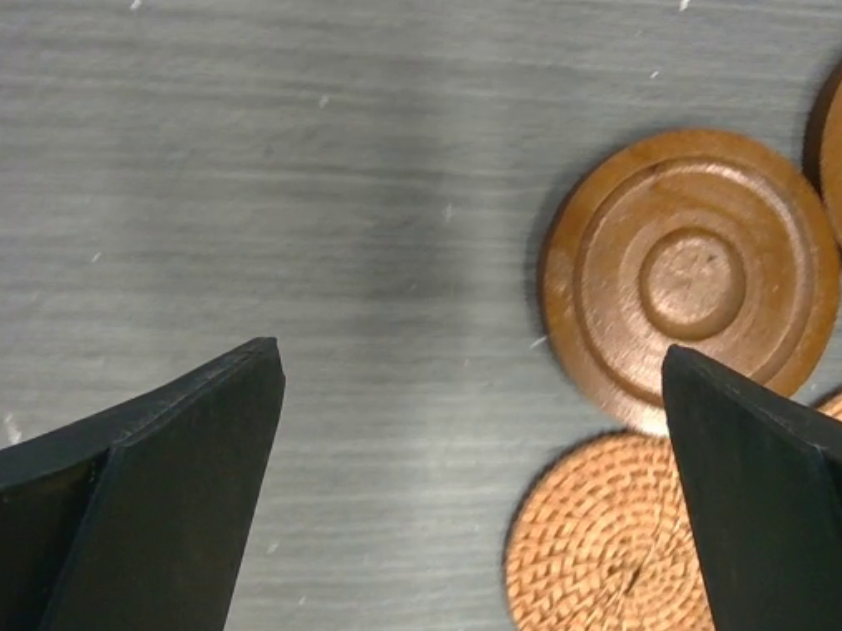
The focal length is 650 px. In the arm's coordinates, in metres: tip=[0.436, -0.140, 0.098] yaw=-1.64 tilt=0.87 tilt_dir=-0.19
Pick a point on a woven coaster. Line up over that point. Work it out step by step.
Woven coaster: pixel (603, 573)
Spot straight below the gripper: (441, 324)
Offset right in the image ≈ 0.059 m
Offset up in the image ≈ -0.091 m
Image right, in the arm's axes = (cos(yaw), sin(yaw)) = (cos(-1.64), sin(-1.64)) = (-0.069, -0.998)
Image up, in the arm's axes = (-sin(yaw), cos(yaw)) = (0.998, -0.069)
Move = offset right · image right + offset up · image up = 0.059 · (-0.069, -0.998) + (-0.091) · (0.998, -0.069) = (-0.095, -0.053) m
New position = tip + move = (0.436, -0.140) + (-0.095, -0.053) = (0.341, -0.193) m
Length of the move = √((-0.095)² + (-0.053)²) = 0.109 m
Lined up to begin with (within 0.02 m)? 0.109 ≥ 0.02, so no
